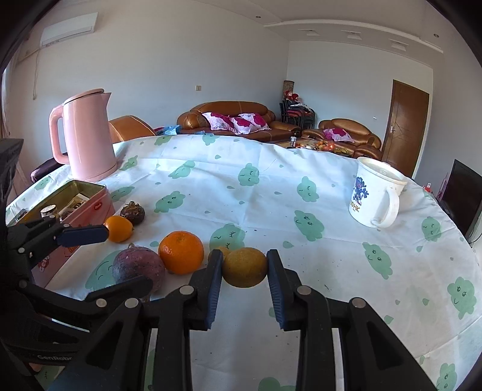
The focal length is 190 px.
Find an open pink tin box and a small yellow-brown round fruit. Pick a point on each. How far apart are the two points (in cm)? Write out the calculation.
Open pink tin box: pixel (87, 195), depth ≈ 26.9 cm
Small yellow-brown round fruit: pixel (245, 266), depth ≈ 10.5 cm
Offset across the image ≈ 31.3 cm
Depth offset = 26.9 - 10.5 = 16.4 cm
Total distance = √(offset across the image² + depth offset²) = √(31.3² + 16.4²) = 35.3 cm
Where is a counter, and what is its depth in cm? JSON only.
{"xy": [301, 186], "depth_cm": 35.3}
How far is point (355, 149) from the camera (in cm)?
256.8
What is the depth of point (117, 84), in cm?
154.5
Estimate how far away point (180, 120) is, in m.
2.369
